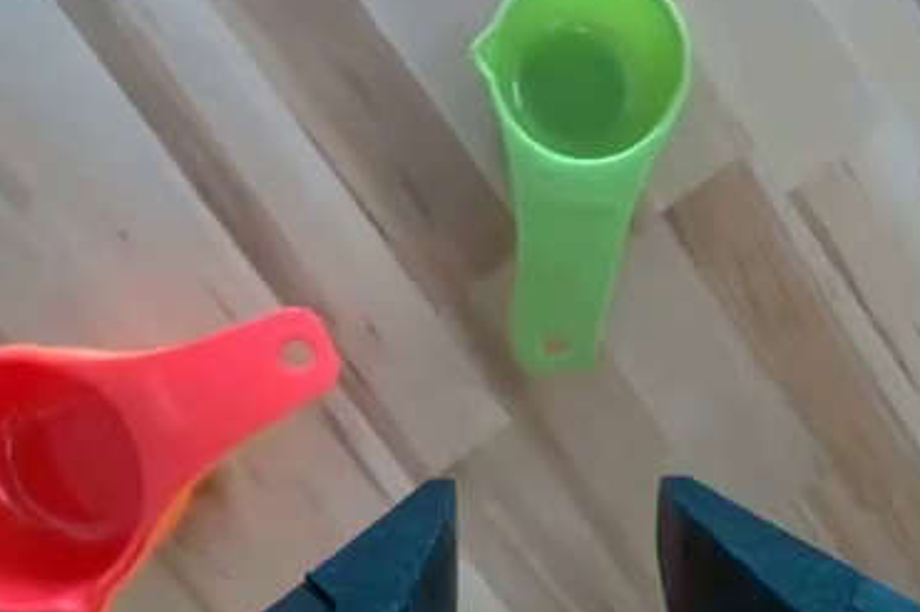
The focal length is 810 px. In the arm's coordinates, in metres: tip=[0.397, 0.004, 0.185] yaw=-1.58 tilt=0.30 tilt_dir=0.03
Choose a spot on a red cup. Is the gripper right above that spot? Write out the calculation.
Red cup: at (31, 476)
Spot straight below the gripper: (526, 390)
Offset right in the picture ≈ -0.175 m
Offset up in the picture ≈ -0.031 m
Picture right, in the arm's axes = (cos(yaw), sin(yaw)) = (cos(-1.58), sin(-1.58)) = (-0.009, -1.000)
Picture up, in the arm's axes = (-sin(yaw), cos(yaw)) = (1.000, -0.009)
Move = offset right · picture right + offset up · picture up = -0.175 · (-0.009, -1.000) + (-0.031) · (1.000, -0.009) = (-0.029, 0.175) m
Target = tip + move = (0.397, 0.004) + (-0.029, 0.175) = (0.368, 0.179) m
Length of the move = √((-0.029)² + 0.175²) = 0.177 m
Lined up (within 0.02 m)? 0.177 ≥ 0.02, so no
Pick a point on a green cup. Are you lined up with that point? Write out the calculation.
Green cup: at (578, 88)
Spot straight below the gripper: (526, 390)
Offset right in the picture ≈ 0.017 m
Offset up in the picture ≈ 0.107 m
Picture right, in the arm's axes = (cos(yaw), sin(yaw)) = (cos(-1.58), sin(-1.58)) = (-0.009, -1.000)
Picture up, in the arm's axes = (-sin(yaw), cos(yaw)) = (1.000, -0.009)
Move = offset right · picture right + offset up · picture up = 0.017 · (-0.009, -1.000) + 0.107 · (1.000, -0.009) = (0.107, -0.018) m
Target = tip + move = (0.397, 0.004) + (0.107, -0.018) = (0.504, -0.014) m
Length of the move = √(0.107² + (-0.018)²) = 0.109 m
Lined up (within 0.02 m)? 0.109 ≥ 0.02, so no
